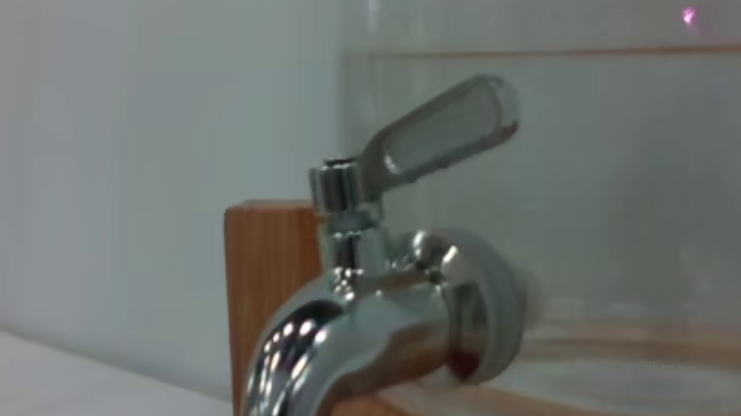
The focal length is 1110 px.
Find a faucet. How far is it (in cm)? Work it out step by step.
Pixel: (428, 301)
Endpoints: (322, 254), (523, 317)
Apparent size = sqrt((523 - 322)^2 + (317 - 254)^2) = 211 px
Actual size: about 4.2 cm
Depth = focal length * actual size / apparent size = 1110 * 4.2 / 211 = 22.1 cm
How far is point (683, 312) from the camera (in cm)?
21.7
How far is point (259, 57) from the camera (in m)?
0.53
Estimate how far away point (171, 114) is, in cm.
58.2
